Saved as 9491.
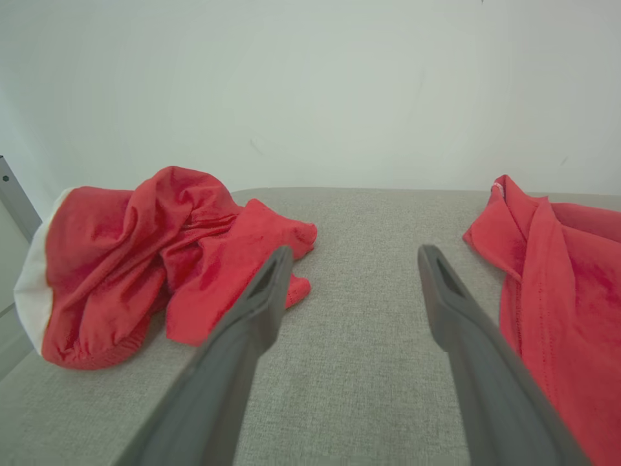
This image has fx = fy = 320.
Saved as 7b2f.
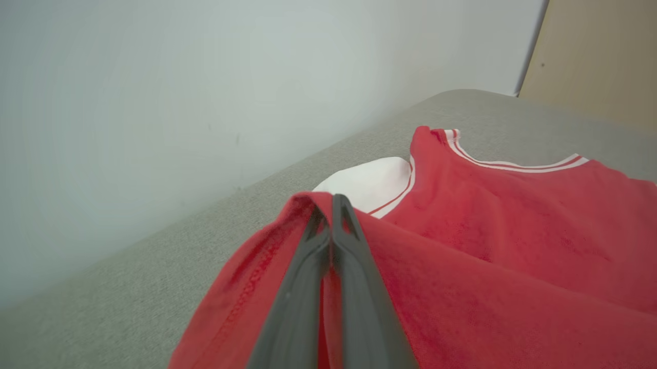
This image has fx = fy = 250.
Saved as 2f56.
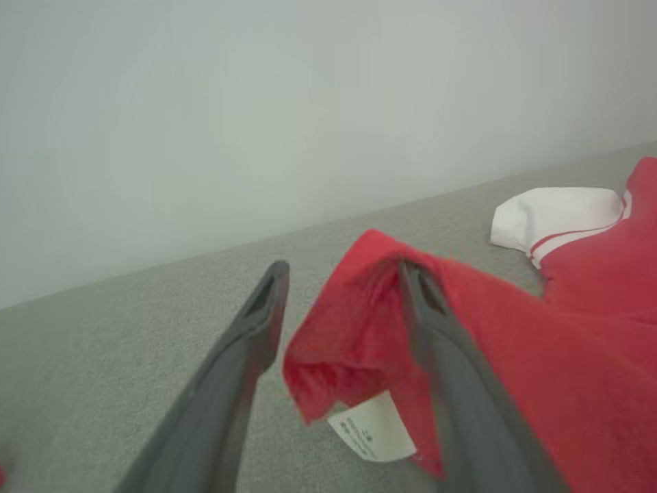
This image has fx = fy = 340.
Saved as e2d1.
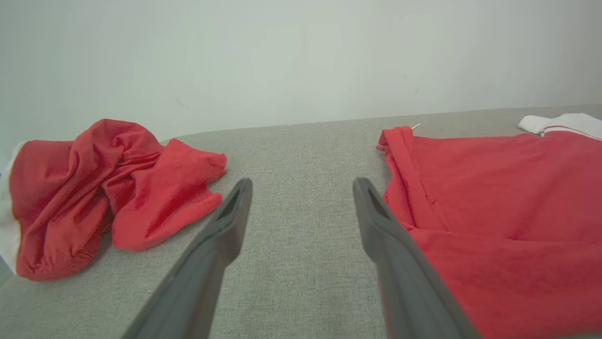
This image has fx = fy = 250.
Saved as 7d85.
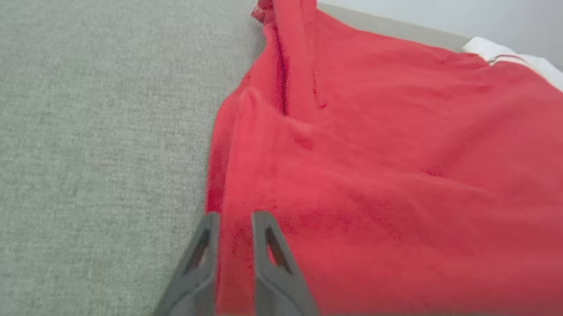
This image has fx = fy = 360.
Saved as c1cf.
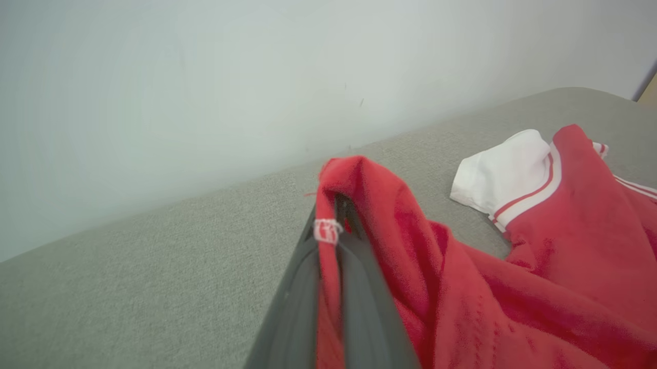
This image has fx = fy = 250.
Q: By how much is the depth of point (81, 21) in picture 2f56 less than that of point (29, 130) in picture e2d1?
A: 0.296 m.
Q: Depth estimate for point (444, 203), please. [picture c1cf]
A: About 0.265 m.
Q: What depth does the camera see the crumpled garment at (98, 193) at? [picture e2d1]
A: About 0.242 m.
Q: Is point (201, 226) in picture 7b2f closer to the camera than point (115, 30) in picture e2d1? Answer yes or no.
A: Yes.
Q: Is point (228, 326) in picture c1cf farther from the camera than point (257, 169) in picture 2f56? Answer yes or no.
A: No.
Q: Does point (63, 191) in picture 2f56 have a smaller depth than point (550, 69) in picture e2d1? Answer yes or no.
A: Yes.
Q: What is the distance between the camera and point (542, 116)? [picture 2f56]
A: About 0.535 m.
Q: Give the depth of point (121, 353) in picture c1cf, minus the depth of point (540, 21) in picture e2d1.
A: -0.375 m.
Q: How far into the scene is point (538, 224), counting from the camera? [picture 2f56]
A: About 0.269 m.
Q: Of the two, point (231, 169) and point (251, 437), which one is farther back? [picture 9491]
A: Point (231, 169).
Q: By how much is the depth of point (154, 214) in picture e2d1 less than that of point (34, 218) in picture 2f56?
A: 0.192 m.
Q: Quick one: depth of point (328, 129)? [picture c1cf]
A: About 0.488 m.
